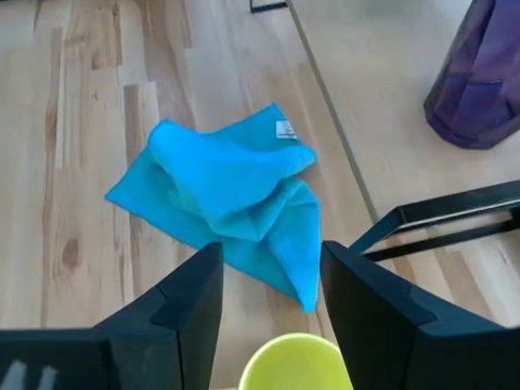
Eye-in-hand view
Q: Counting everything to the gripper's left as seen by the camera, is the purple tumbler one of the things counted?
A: no
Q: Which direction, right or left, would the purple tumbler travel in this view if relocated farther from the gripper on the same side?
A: right
